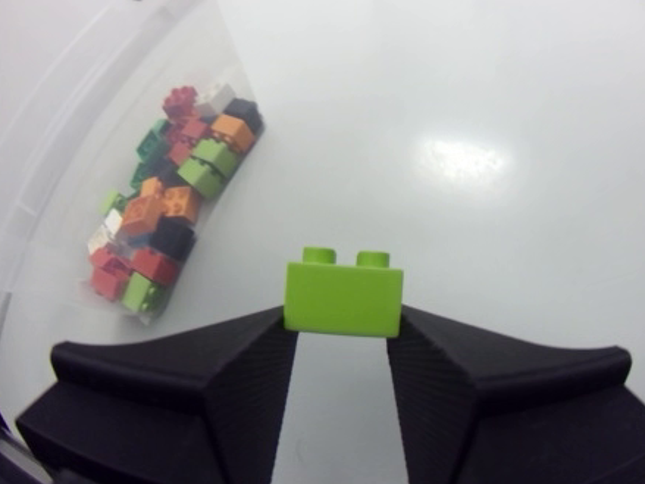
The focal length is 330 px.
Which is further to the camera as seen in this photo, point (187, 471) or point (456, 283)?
point (456, 283)

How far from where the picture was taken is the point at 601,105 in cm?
22.6

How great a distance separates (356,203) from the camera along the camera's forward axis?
0.265 meters

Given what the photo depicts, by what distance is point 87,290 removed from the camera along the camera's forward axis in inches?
7.70

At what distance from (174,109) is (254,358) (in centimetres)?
21.2

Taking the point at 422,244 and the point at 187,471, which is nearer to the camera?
the point at 187,471

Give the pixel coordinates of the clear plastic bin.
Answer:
(38,144)

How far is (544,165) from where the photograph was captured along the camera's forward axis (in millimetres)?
228

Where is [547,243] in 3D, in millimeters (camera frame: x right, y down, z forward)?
(166, 3, 207)

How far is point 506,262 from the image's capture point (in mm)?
213

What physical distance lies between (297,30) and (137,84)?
0.298 meters

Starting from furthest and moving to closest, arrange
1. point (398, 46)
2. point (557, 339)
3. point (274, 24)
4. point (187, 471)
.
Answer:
point (274, 24), point (398, 46), point (557, 339), point (187, 471)

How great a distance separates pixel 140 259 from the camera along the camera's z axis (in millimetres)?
238

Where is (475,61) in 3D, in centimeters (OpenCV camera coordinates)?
(15.9, -18.9, 28.6)

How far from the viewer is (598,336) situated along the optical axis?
0.563 ft

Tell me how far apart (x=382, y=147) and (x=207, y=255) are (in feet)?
0.597

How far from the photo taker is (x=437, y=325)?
75mm

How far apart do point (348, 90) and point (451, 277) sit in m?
0.212
